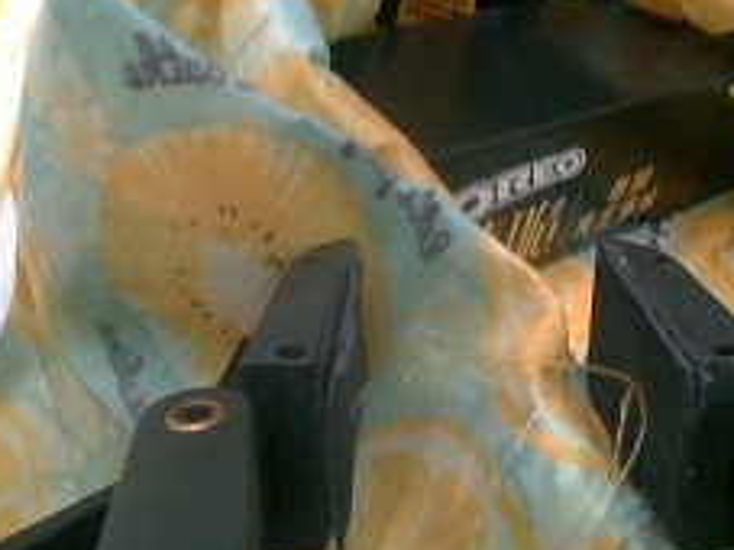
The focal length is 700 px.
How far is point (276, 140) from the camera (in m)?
0.09
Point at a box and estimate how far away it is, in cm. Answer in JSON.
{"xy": [551, 127], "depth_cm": 15.7}
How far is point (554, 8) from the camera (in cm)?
19.2
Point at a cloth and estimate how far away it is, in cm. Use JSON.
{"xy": [195, 224], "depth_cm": 9.8}
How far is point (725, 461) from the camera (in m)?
0.07
